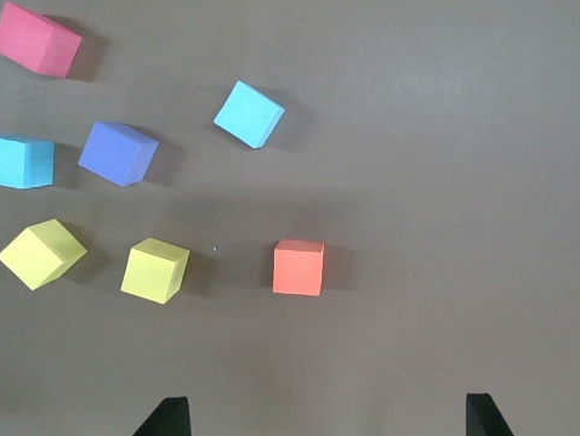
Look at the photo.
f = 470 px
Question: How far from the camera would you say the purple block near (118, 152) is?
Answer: 0.581 m

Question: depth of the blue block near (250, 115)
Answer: 0.574 m

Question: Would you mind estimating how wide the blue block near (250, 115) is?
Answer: 0.065 m

